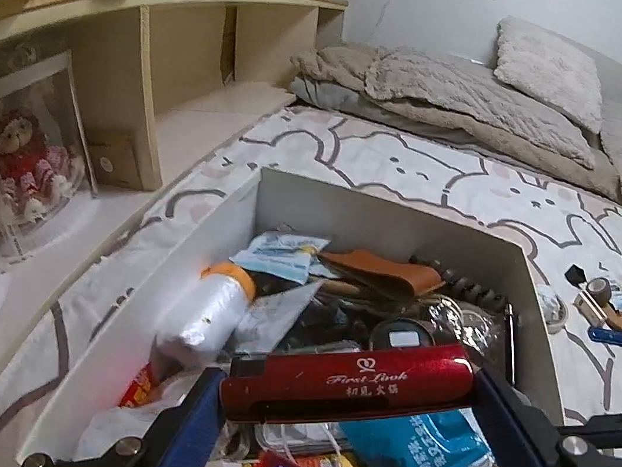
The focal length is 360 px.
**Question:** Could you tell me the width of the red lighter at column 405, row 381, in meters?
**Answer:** Roughly 0.021 meters.

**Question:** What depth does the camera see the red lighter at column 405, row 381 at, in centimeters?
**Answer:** Roughly 10.6 centimeters.

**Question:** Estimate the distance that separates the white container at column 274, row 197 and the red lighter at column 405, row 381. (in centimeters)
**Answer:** Roughly 27.2 centimeters.

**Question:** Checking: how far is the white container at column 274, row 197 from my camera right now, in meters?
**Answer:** Roughly 0.339 meters.

